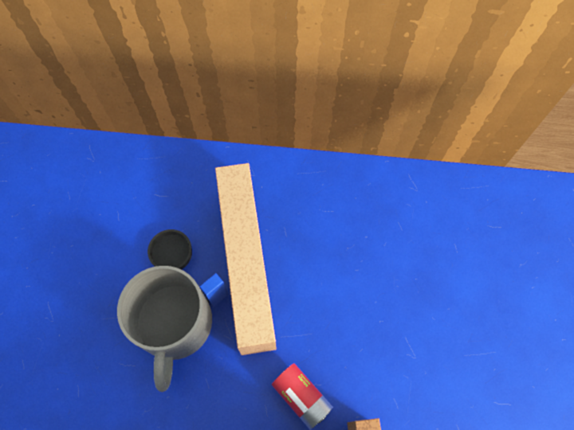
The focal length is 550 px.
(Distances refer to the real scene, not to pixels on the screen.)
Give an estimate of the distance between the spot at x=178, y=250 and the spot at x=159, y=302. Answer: 6.6 cm.
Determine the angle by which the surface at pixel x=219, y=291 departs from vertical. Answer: 0°.
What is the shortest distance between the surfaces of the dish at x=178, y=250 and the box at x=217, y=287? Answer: 4.6 cm.
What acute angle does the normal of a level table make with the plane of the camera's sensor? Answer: 68°.
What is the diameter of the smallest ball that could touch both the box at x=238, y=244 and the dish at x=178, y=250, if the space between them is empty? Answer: 4.2 cm.
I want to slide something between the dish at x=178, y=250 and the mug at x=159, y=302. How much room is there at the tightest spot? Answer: 1.3 cm.
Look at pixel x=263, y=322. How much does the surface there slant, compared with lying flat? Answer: 0°.
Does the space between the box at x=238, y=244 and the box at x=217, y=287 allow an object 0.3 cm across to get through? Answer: Yes.
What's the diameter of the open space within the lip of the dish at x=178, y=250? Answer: 4.6 cm.
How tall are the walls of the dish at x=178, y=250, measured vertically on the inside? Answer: 0.9 cm.
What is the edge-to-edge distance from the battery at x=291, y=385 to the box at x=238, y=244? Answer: 2.5 cm.
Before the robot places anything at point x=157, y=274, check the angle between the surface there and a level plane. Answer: 90°.
